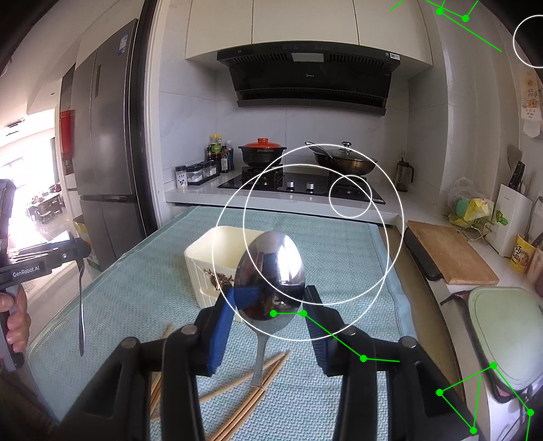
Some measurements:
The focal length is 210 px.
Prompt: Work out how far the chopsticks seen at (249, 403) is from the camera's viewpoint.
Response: The chopsticks seen at (249, 403) have a depth from the camera of 217 millimetres.

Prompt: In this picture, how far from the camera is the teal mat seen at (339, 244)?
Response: From where the picture was taken, the teal mat seen at (339, 244) is about 612 millimetres away.

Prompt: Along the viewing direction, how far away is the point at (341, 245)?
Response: The z-distance from the camera to the point at (341, 245) is 612 millimetres.

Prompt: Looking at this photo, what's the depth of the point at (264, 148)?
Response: The scene depth at the point at (264, 148) is 955 millimetres.

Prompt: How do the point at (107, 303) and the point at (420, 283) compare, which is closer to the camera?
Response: Between the point at (420, 283) and the point at (107, 303), the nearer to the camera turns out to be the point at (107, 303).

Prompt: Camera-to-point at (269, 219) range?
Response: From the lens, the point at (269, 219) is about 764 millimetres away.

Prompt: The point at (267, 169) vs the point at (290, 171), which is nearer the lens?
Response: The point at (267, 169) and the point at (290, 171) differ in depth, and the closer of them is the point at (267, 169).

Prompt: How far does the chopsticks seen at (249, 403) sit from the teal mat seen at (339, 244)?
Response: The straight-line distance between the teal mat seen at (339, 244) and the chopsticks seen at (249, 403) is 506 millimetres.

